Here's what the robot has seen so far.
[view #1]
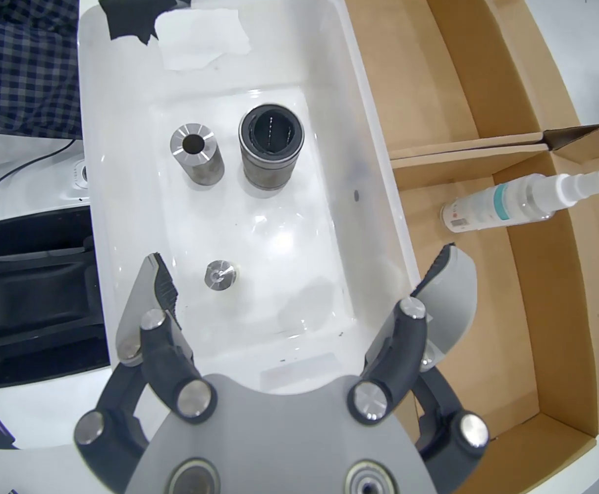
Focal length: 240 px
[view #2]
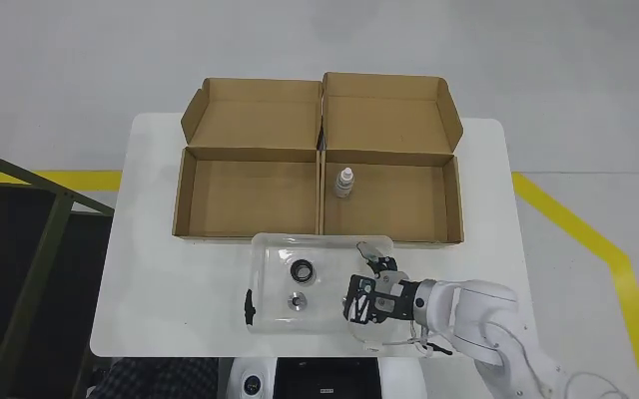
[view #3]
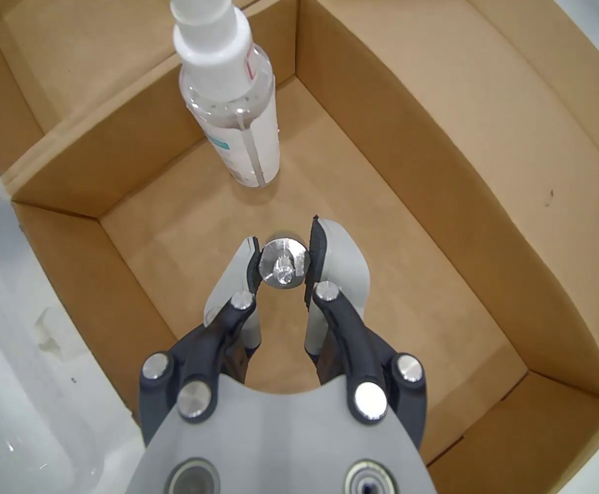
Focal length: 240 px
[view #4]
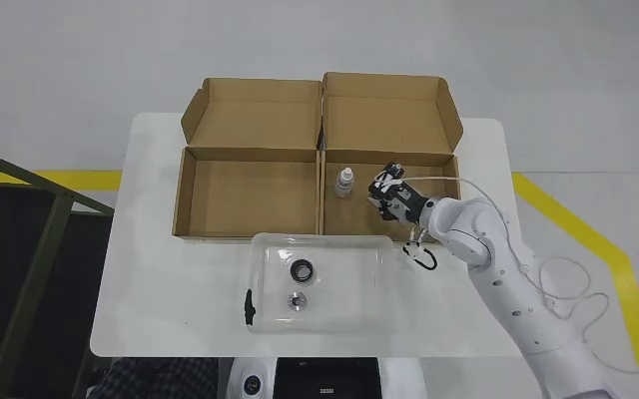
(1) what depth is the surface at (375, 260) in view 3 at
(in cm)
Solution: 18.6 cm
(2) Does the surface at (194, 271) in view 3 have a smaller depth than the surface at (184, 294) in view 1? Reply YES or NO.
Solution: YES
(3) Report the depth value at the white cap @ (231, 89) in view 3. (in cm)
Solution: 8.3 cm
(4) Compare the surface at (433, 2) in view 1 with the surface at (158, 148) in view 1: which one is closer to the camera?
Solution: the surface at (158, 148) in view 1
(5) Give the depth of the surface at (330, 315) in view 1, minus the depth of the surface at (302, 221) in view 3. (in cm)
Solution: 6.3 cm
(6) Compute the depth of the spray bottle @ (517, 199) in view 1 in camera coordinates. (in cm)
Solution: 18.7 cm
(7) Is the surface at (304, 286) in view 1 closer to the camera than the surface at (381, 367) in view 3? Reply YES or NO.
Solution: NO
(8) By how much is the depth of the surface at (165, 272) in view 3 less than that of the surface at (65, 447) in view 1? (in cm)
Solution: 22.2 cm
